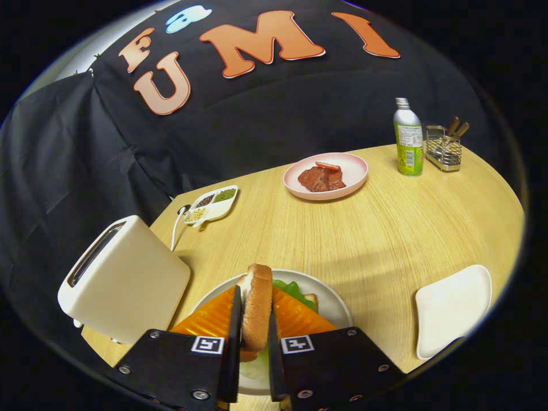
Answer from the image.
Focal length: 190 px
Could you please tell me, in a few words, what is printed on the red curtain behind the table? The curtain is black, with letters on it.
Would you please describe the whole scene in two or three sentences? A gripper with orange fingers is holding a piece of bread over a plate on a light wooden table. Around it are a white toaster, a pink plate of reddish food, a green and white bottle, a wire basket and some white dishes. Behind the table hangs a dark cloth decorated with large orange letters and a blue one.
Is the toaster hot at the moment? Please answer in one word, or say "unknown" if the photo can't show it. Unknown
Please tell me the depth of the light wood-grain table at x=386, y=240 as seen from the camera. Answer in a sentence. The image puts the light wood-grain table at x=386, y=240 at a depth of 9.8 in.
